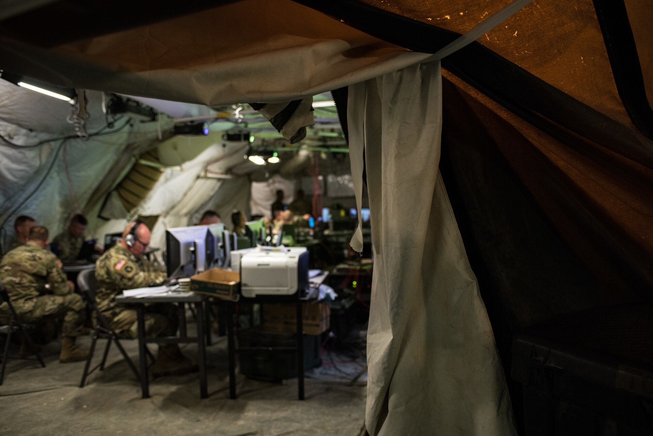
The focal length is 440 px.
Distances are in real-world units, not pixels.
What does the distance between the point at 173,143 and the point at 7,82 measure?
351 cm

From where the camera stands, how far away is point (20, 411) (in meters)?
3.69

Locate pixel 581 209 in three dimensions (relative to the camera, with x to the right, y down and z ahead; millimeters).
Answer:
(949, -32, 1624)

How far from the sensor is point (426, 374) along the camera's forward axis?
5.28 ft

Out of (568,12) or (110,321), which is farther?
(110,321)

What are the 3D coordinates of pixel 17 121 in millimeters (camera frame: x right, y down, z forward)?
(-3473, -1090, 4914)

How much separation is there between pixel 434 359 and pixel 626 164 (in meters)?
0.98

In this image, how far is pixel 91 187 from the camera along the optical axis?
7035mm

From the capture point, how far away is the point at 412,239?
1.52m

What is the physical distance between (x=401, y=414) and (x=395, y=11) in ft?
4.59

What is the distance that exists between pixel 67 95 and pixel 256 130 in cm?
469

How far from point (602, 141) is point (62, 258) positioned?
23.3ft

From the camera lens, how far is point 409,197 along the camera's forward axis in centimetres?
153

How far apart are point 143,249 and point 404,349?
387 centimetres

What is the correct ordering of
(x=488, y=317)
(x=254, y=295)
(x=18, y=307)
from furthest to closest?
(x=18, y=307)
(x=254, y=295)
(x=488, y=317)

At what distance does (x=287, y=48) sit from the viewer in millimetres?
1471

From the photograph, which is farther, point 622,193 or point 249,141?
point 249,141

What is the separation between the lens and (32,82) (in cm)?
335

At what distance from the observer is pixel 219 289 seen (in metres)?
3.82

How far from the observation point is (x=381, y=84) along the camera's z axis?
1601mm

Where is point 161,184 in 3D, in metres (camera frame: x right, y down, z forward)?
(-3.45, -0.70, 9.13)

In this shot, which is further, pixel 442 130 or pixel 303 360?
pixel 303 360

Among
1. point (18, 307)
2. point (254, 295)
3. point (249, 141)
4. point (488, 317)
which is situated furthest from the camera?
point (249, 141)
